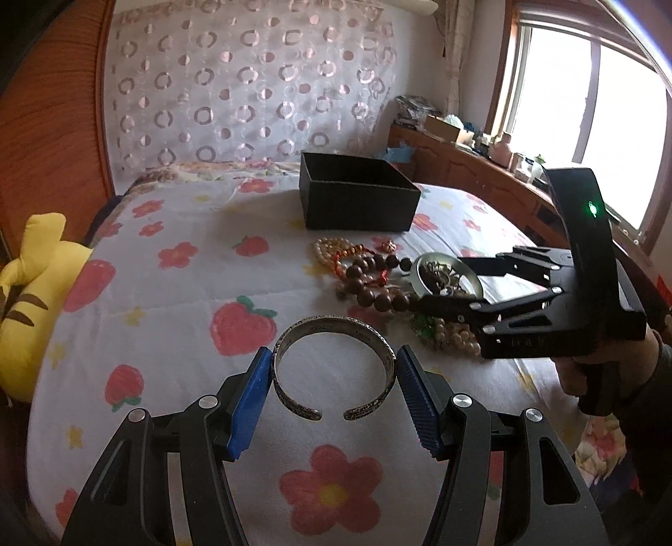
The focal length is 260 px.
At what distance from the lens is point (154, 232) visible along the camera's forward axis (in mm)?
247

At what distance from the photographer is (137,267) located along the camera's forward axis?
0.200 m

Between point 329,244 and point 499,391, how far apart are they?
0.676 feet

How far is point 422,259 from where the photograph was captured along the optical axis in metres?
0.219

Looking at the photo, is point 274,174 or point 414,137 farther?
point 414,137

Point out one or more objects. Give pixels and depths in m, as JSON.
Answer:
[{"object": "bed", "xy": [177, 294], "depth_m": 0.185}, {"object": "black box", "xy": [358, 204], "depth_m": 0.267}, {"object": "silver cuff", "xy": [334, 370], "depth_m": 0.160}]

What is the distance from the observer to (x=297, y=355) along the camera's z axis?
0.541 feet

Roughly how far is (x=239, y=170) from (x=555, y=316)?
52.77 inches

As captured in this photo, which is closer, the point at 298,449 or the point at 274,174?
the point at 298,449

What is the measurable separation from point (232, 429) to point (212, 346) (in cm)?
10.4

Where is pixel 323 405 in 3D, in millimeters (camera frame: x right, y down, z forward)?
(-7, 71, 140)

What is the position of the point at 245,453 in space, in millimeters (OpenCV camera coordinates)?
(-48, 90, 111)

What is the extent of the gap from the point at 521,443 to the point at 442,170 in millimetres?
1909

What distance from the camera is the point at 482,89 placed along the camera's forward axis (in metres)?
1.373

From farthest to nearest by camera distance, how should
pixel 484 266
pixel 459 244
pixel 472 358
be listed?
pixel 459 244, pixel 484 266, pixel 472 358

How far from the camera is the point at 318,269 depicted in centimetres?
23.2

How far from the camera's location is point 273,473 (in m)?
0.106

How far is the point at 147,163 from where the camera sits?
1469 mm
